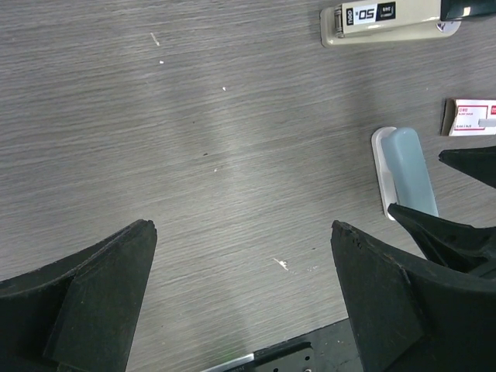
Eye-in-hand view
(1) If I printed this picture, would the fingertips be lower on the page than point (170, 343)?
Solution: No.
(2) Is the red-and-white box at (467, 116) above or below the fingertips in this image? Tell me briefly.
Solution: In the image, the red-and-white box at (467, 116) is above the fingertips.
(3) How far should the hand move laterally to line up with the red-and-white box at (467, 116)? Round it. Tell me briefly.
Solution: Looks like 24 cm right.
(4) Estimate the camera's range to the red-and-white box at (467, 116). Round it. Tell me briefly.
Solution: Looks like 33 cm.
